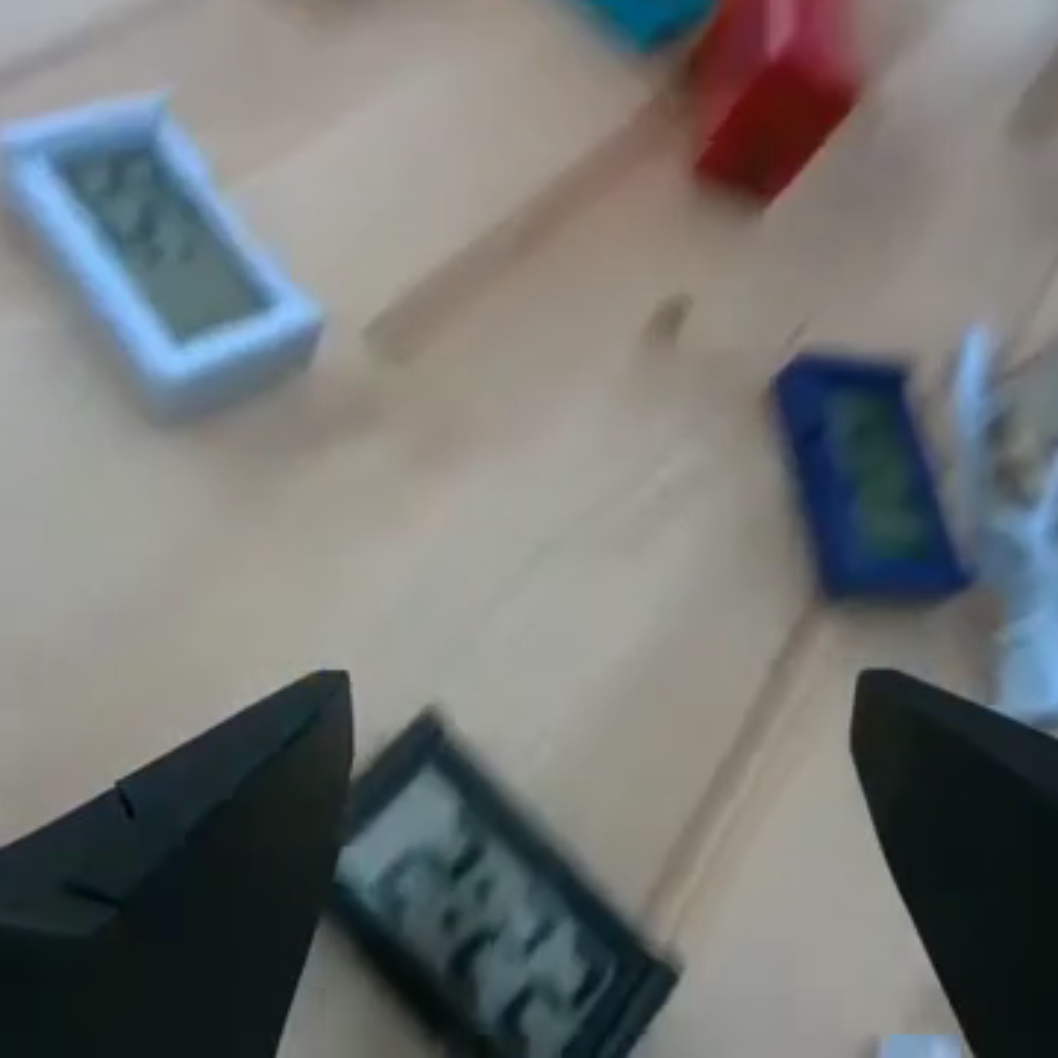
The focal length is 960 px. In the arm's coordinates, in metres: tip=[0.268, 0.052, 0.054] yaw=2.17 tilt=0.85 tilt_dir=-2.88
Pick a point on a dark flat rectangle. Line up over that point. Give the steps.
Dark flat rectangle: at (492, 912)
Going straight down, the gripper lands at: (457, 796)
Offset right in the picture ≈ 0.006 m
Offset up in the picture ≈ -0.019 m
Picture right, in the arm's axes = (cos(yaw), sin(yaw)) = (cos(2.17), sin(2.17)) = (-0.564, 0.826)
Picture up, in the arm's axes = (-sin(yaw), cos(yaw)) = (-0.826, -0.564)
Move = offset right * picture right + offset up * picture up = 0.006 * (-0.564, 0.826) + (-0.019) * (-0.826, -0.564) = (0.012, 0.016) m
New position = tip + move = (0.268, 0.052) + (0.012, 0.016) = (0.280, 0.068) m
Distance to move = sqrt(0.012^2 + 0.016^2) = 0.02000 m
Lined up already (within 0.02 m)? 0.02000 >= 0.02, so no
